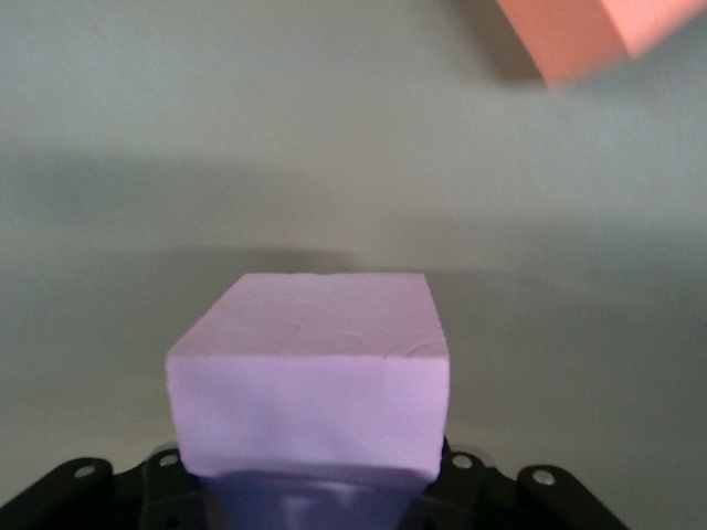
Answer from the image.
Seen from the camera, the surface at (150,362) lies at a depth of 22.9 cm.
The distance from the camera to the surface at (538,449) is 23.8 cm.
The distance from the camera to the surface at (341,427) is 9.9 cm.
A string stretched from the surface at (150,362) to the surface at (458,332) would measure 16.5 cm.
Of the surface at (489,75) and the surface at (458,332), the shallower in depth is the surface at (489,75).
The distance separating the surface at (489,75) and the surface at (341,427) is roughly 16.5 cm.
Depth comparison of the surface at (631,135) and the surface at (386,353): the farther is the surface at (631,135).
